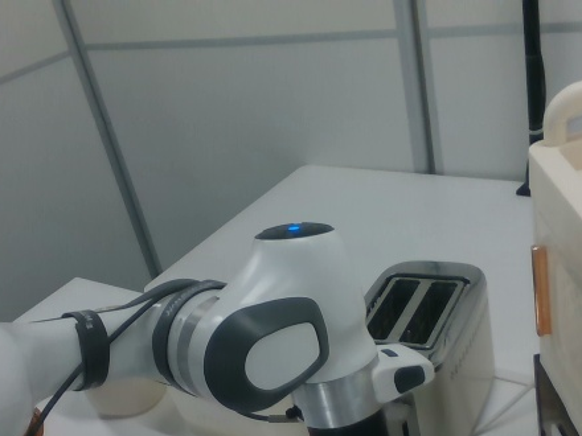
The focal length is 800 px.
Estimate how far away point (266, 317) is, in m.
0.627
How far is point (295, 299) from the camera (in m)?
0.649
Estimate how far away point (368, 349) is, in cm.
70.5
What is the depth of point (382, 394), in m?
0.715
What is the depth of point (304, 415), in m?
0.721
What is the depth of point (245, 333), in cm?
61.9
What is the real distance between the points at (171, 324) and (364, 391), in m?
0.178
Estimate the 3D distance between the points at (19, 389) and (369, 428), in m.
0.323
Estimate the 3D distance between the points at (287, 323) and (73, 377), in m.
0.184
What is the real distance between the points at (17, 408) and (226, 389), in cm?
16.4
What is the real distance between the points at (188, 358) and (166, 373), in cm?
5.5
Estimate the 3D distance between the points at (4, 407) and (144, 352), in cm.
19.7
